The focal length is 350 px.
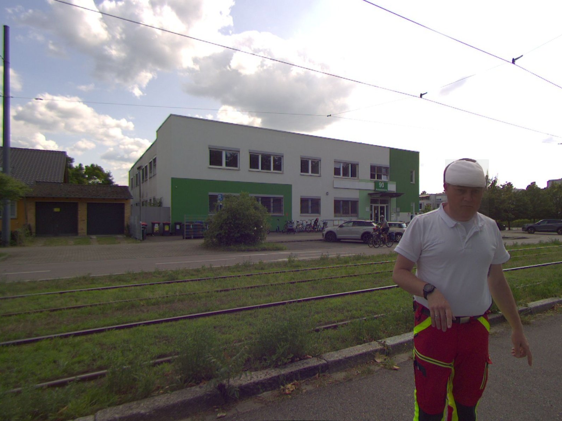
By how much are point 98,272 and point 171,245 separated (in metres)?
9.59

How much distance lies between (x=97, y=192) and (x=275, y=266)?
67.0 feet

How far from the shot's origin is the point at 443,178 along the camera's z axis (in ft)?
5.31

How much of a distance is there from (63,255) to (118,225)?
12.1 meters

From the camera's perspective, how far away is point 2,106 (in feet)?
62.0

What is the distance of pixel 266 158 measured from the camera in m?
37.8

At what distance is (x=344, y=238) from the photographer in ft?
79.9

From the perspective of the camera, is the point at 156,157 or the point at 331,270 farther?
the point at 156,157

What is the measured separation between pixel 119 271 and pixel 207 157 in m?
21.6

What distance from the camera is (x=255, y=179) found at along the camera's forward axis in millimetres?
31395

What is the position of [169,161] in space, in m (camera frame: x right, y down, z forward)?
(-8.68, -3.69, 27.82)

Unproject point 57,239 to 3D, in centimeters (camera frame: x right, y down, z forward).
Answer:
(-1299, 164, 2098)

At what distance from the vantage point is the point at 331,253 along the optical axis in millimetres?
13972

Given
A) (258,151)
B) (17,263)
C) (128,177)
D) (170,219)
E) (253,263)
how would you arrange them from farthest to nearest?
(128,177) → (258,151) → (170,219) → (17,263) → (253,263)

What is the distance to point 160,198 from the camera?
31.0 m

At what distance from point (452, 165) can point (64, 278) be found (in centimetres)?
870

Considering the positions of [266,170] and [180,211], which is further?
[266,170]

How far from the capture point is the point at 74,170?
41803 millimetres

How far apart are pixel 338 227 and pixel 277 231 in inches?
282

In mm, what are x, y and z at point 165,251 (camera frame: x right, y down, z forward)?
(-5264, 1802, 16188)

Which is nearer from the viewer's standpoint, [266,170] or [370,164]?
[266,170]

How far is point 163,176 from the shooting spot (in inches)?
1171

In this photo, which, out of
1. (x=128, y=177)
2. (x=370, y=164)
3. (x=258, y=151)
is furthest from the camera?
(x=128, y=177)
